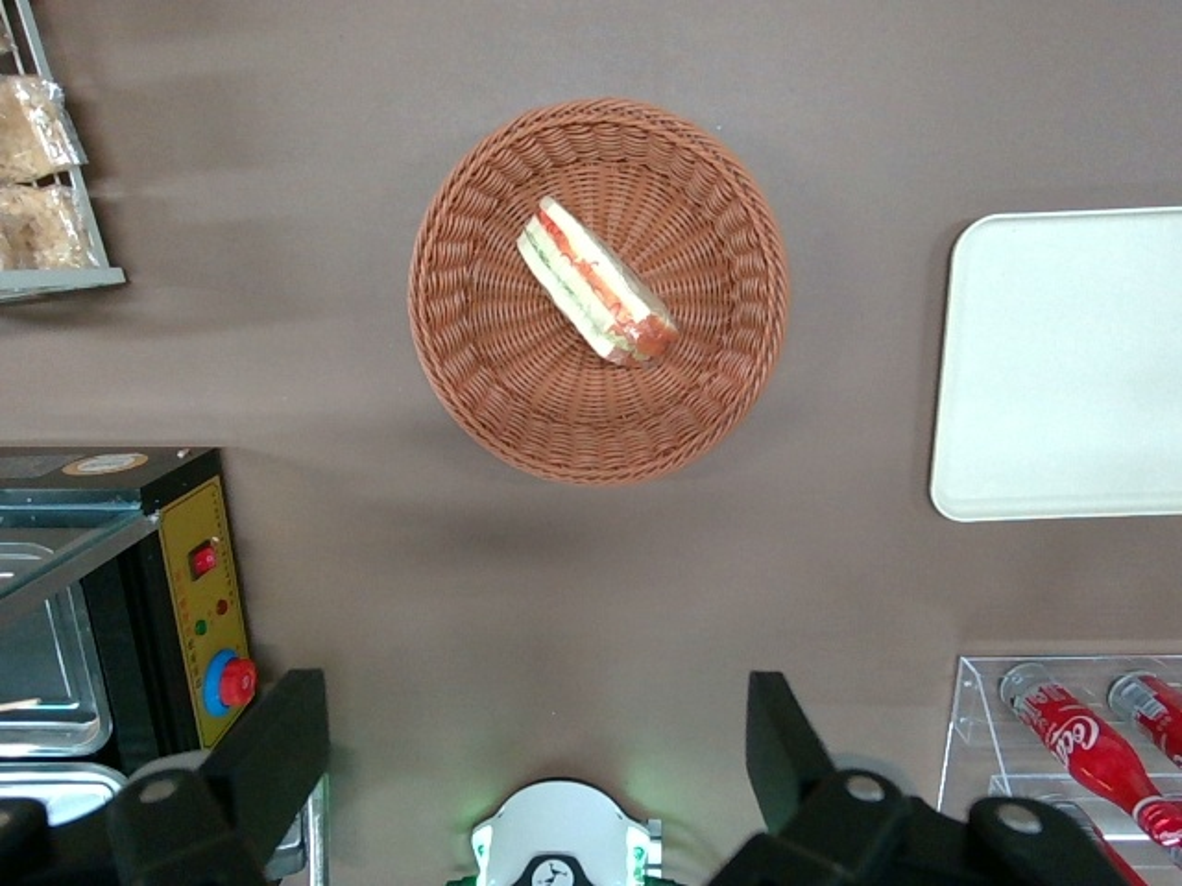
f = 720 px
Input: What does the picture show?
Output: A gripper's view of a grey-brown surface with a sandwich in a wicker basket, a white tray, a black and yellow appliance, a rack of wrapped food and a clear bin of red Coca-Cola bottles.
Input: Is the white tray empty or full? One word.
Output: Empty
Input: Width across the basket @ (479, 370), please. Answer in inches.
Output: ~11.5 in.
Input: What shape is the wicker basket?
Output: The wicker basket is round.
